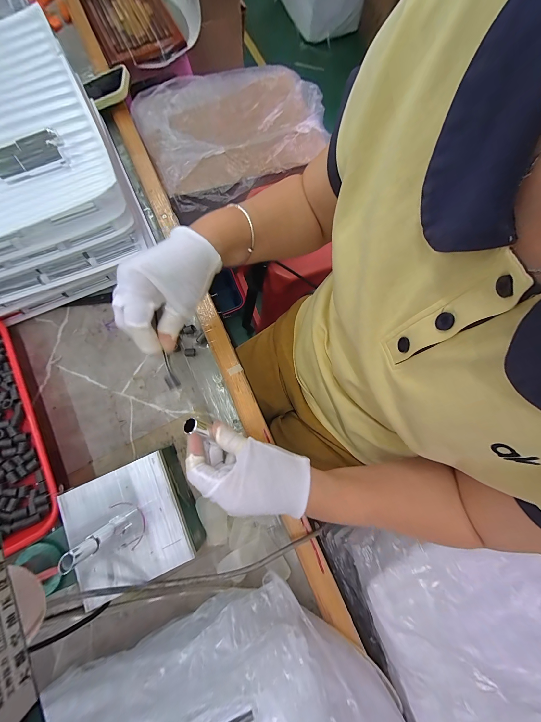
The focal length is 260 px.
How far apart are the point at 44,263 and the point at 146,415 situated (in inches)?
9.40

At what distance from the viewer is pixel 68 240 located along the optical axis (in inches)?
12.95

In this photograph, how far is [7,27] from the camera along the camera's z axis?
0.35 metres

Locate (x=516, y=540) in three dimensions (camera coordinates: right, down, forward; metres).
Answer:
(0.229, 0.167, 0.242)

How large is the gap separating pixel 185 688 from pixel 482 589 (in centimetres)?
33.8

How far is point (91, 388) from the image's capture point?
0.37 m

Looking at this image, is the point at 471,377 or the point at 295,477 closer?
the point at 471,377

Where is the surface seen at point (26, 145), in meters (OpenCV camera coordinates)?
(-0.305, -0.269, 0.325)

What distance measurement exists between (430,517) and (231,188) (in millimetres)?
835

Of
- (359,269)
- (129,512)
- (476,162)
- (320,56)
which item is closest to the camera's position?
(476,162)

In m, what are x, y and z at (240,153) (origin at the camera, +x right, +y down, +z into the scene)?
(-0.083, -0.582, 0.728)

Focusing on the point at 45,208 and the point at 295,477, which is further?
the point at 45,208

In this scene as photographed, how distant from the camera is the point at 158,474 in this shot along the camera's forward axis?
11.70 inches

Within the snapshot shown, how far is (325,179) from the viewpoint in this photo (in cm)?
31.8

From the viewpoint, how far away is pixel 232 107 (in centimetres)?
77.6

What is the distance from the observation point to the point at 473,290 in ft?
0.54

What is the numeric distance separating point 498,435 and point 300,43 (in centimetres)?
240.1

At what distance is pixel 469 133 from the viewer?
0.477 feet

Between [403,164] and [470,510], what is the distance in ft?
1.05

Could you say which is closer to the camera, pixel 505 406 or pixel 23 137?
pixel 505 406

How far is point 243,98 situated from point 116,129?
1.709ft

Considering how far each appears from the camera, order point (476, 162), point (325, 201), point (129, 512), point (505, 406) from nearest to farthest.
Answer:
point (476, 162), point (505, 406), point (129, 512), point (325, 201)

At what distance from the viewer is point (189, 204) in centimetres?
71.3
